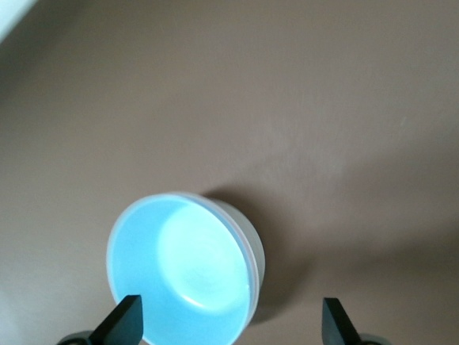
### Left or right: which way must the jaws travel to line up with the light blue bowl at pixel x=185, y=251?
Left.

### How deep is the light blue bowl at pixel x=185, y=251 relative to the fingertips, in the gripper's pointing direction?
0.097m.

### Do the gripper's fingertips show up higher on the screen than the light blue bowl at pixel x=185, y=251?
No.

